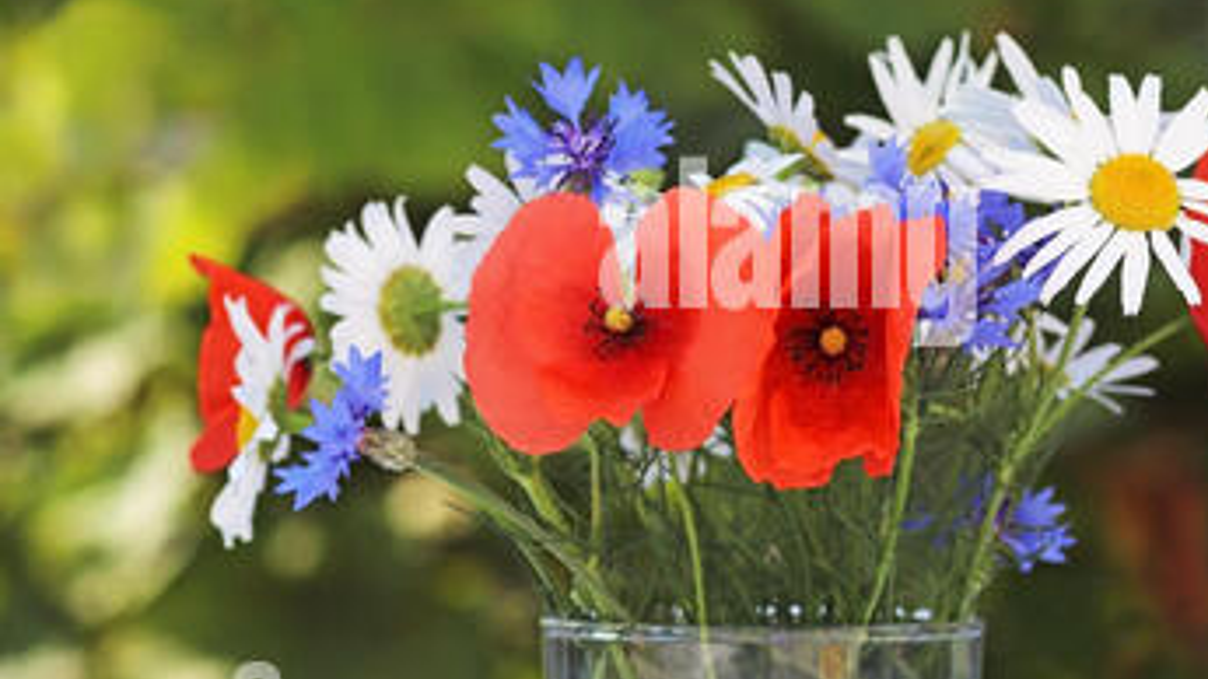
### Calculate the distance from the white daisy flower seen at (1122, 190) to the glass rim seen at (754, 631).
110 mm

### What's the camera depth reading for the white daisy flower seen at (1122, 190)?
571 mm

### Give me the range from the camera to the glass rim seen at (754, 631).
578 mm

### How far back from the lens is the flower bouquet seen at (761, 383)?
564 mm

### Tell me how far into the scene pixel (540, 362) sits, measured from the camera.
568 mm

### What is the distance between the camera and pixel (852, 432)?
563 mm

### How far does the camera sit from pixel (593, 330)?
577 mm

